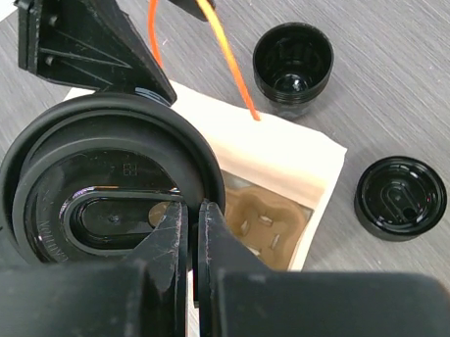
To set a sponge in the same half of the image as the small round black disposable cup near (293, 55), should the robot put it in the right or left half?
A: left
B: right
B
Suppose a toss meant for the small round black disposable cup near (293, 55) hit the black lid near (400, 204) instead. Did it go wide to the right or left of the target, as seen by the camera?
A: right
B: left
A
